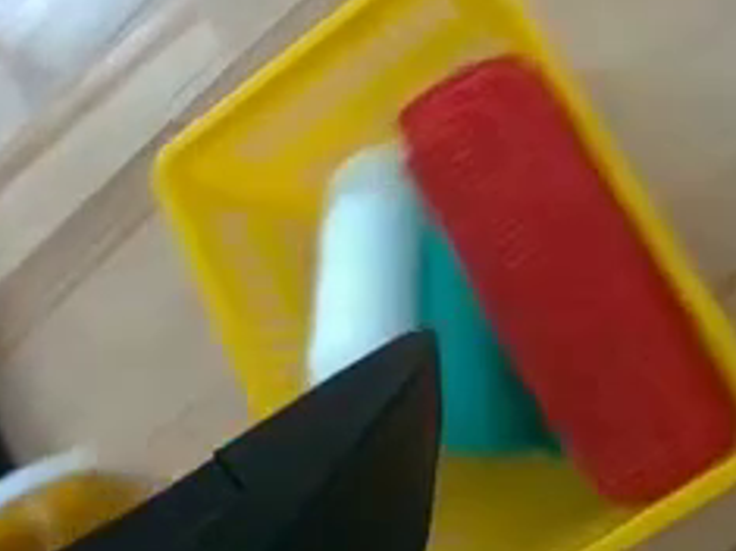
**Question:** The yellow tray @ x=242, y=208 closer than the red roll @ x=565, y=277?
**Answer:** nope

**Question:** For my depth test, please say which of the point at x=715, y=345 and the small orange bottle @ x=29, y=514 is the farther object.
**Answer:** the small orange bottle @ x=29, y=514

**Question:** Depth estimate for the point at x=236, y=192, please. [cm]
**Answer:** 30.7 centimetres

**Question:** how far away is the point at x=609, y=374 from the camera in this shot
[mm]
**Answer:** 217 millimetres

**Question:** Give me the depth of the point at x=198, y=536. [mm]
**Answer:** 67 millimetres

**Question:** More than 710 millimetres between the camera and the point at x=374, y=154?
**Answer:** nope

